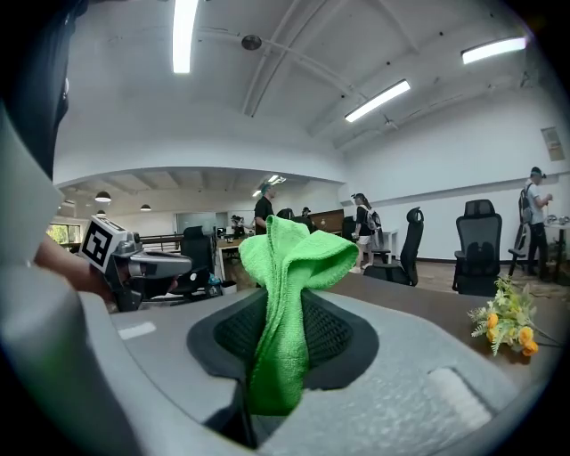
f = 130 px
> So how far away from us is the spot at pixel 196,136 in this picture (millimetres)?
Depth: 1822mm.
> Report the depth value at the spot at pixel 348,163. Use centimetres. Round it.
Estimated at 348cm.
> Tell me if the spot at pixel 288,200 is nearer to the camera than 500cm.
no
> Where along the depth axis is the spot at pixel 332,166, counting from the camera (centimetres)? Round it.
That's 328cm.
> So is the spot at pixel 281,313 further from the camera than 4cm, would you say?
yes
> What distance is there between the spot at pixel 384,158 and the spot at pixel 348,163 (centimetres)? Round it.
Looks like 104cm.
